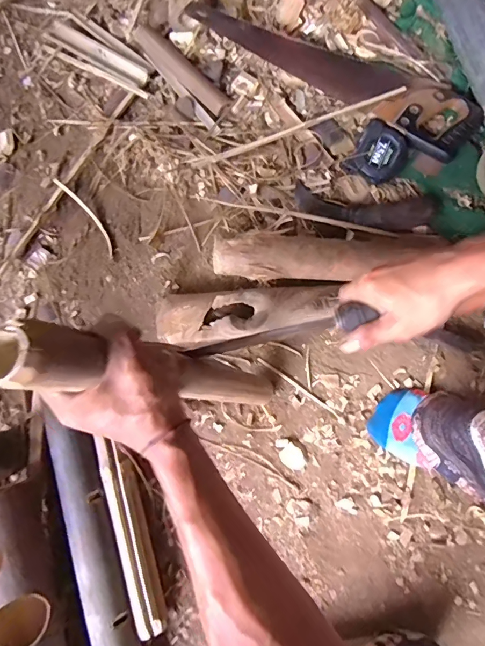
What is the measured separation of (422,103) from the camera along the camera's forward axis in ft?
1.973

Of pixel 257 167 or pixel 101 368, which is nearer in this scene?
pixel 101 368

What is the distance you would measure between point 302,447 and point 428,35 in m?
0.702

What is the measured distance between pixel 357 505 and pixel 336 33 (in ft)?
2.451

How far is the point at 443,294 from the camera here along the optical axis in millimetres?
314

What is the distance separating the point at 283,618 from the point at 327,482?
1.066 ft

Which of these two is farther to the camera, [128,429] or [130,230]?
[130,230]

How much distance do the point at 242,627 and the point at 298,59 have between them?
2.365ft

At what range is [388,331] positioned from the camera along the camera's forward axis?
34.8 centimetres

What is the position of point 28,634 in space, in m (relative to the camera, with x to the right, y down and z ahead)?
(-0.256, 0.378, 0.563)

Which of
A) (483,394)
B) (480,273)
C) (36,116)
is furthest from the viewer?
(36,116)

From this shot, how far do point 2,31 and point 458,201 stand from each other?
2.879 ft

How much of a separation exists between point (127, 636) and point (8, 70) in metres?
0.915

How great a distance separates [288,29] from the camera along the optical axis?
26.85 inches

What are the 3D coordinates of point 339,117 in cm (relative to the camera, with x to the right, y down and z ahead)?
(16.2, -34.0, 64.4)

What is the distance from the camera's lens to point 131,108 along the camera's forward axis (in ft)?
2.342

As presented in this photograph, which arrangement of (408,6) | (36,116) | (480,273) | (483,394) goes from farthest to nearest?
(36,116) → (408,6) → (483,394) → (480,273)

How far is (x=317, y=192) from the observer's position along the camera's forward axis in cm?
63.7

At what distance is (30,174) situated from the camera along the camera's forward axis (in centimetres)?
71.7

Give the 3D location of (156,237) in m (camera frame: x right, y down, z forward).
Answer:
(-0.131, -0.136, 0.652)

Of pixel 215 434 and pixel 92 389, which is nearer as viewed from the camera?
pixel 92 389

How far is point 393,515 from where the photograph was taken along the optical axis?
56.3 centimetres

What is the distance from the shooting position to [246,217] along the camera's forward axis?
2.117 ft
